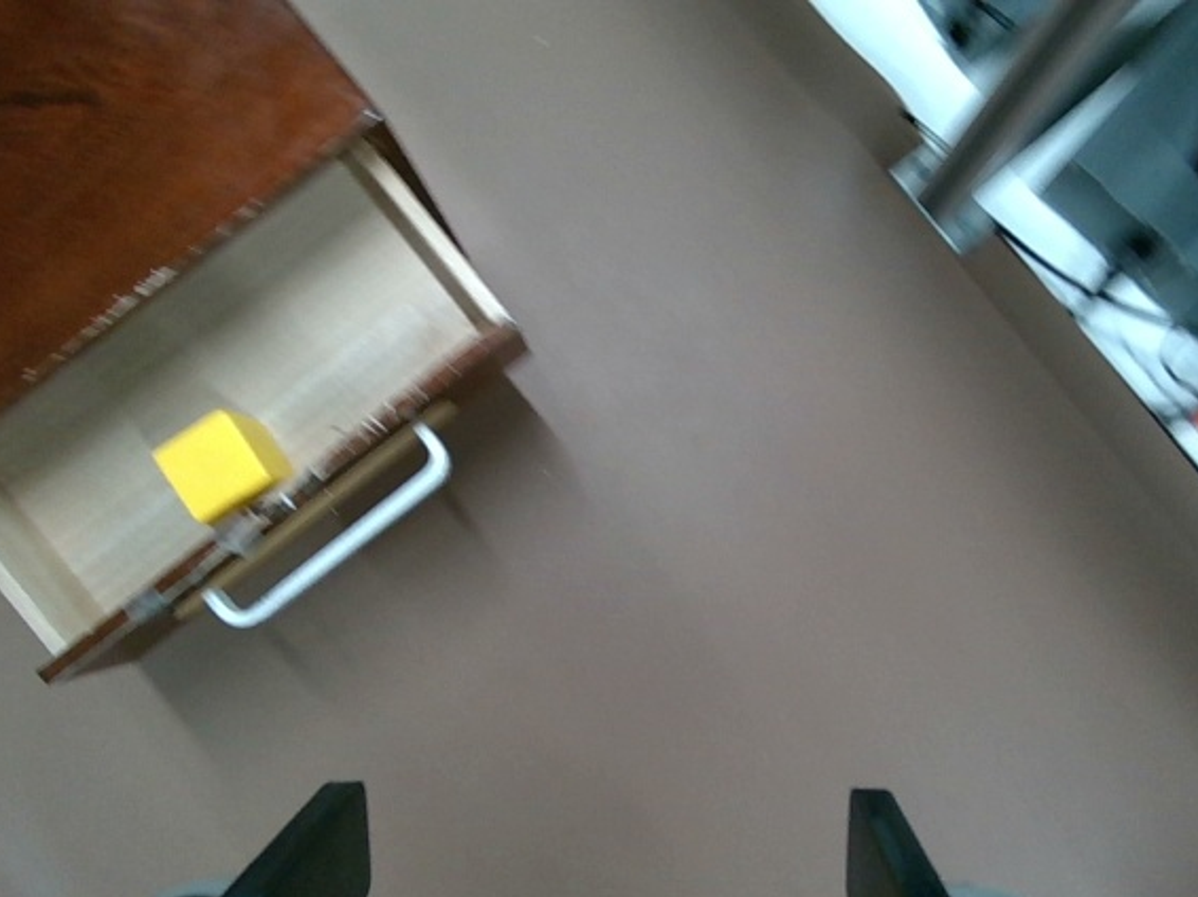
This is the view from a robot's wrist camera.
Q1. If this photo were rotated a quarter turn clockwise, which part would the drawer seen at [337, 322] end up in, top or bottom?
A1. Top.

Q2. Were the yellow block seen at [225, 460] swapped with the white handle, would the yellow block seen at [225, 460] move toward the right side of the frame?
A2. Yes.

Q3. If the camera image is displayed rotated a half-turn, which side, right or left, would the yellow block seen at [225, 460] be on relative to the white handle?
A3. Right.

